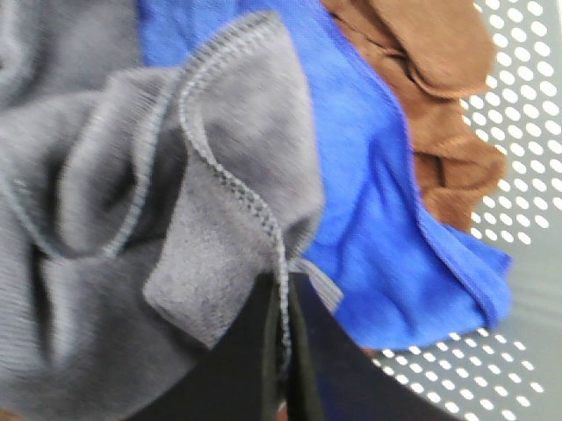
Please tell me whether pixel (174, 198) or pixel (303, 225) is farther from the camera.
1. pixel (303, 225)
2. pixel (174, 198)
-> 1
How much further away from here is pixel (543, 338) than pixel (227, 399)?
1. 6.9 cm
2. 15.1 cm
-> 2
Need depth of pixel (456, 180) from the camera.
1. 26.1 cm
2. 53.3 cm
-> 1
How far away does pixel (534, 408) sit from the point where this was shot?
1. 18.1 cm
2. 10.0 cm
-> 1
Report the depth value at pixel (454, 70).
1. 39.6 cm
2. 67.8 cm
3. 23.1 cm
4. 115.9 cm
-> 3
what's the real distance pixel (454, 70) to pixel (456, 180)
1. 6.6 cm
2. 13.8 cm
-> 1
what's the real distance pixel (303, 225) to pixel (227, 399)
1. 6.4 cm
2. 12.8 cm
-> 2
